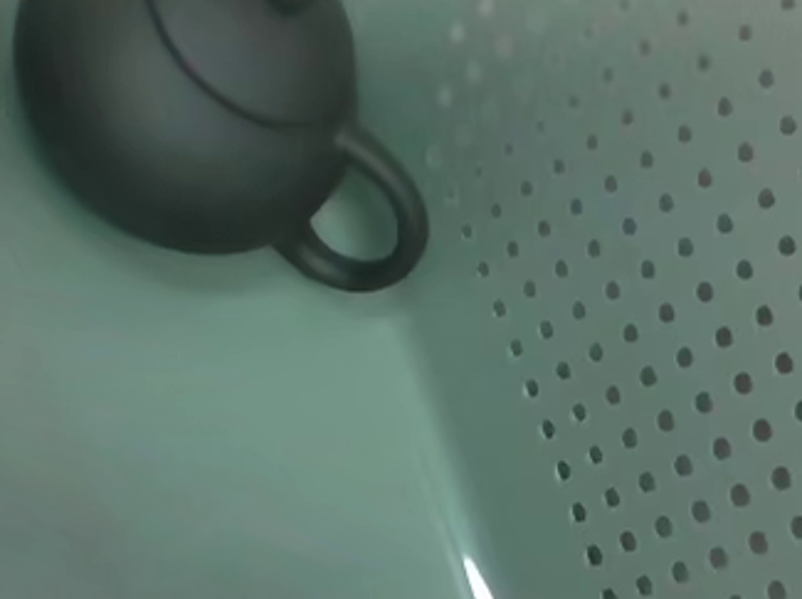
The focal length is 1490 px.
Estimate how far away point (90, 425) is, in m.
0.319
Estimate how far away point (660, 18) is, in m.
0.305
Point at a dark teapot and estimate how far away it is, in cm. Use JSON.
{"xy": [181, 38], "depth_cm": 30.3}
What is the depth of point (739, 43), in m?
0.292
